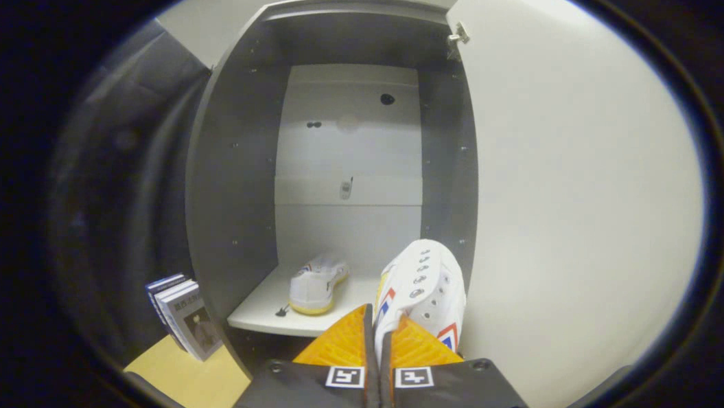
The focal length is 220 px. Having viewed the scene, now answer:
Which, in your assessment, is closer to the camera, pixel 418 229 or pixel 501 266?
pixel 501 266

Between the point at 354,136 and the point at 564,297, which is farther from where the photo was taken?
the point at 354,136

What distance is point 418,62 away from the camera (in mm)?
474

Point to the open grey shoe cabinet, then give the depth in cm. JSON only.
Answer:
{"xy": [231, 188], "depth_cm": 29.1}

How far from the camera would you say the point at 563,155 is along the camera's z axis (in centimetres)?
12.2

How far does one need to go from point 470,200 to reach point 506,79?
0.194 m

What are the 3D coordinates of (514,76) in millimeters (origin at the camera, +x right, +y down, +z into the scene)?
(156, -162, 160)

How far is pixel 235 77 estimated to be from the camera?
243mm

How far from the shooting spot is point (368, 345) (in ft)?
0.290

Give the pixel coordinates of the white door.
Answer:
(582, 202)

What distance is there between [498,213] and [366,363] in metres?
0.221

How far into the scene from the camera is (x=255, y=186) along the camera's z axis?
0.382 metres

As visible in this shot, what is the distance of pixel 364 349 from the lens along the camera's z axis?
0.279 feet

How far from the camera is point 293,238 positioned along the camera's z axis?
1.634 feet

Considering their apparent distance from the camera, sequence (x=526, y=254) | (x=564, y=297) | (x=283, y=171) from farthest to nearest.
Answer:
(x=283, y=171) → (x=526, y=254) → (x=564, y=297)

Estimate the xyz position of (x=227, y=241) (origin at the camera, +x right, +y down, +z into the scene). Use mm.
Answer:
(-190, 56, 272)

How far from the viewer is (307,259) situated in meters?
0.502

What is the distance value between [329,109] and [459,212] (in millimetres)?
402

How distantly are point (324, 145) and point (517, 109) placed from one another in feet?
1.343
